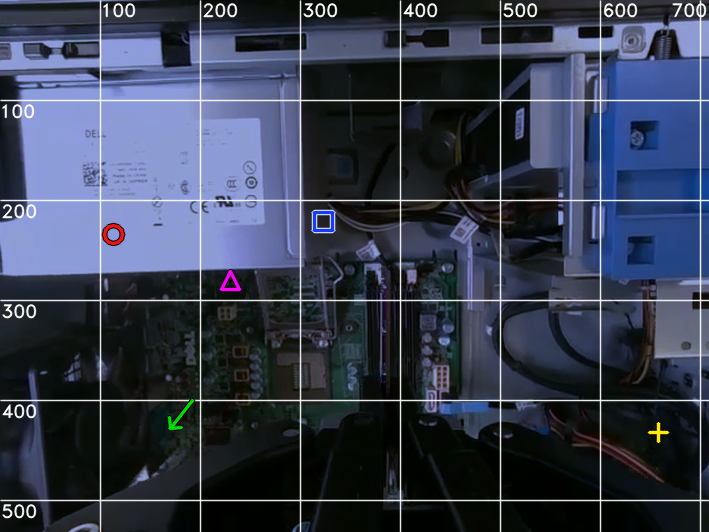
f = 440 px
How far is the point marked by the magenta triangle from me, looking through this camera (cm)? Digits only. 32.6
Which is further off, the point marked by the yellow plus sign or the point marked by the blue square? point marked by the yellow plus sign
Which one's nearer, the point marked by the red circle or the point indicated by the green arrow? point marked by the red circle
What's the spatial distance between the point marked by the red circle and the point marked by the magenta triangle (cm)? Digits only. 14.7
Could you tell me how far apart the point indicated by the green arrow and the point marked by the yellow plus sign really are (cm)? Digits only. 36.5
